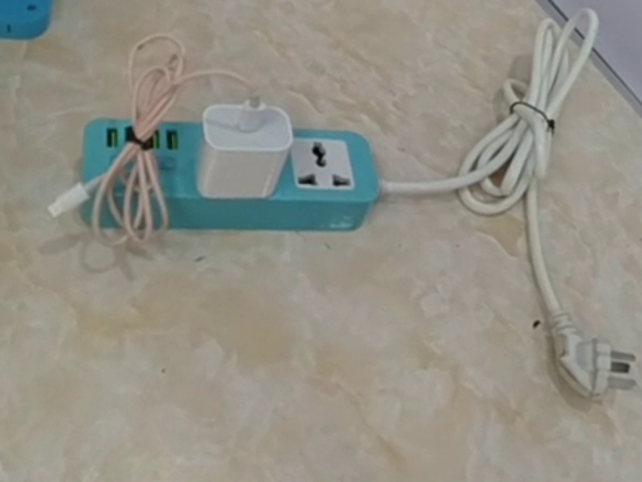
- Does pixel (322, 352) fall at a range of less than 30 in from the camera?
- Yes.
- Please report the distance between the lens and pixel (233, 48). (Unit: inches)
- 19.0 in.
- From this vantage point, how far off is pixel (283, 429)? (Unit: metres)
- 0.363 m.
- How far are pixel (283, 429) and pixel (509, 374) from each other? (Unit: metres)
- 0.134 m.
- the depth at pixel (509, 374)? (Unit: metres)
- 0.413 m.
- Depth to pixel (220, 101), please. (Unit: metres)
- 0.456 m.
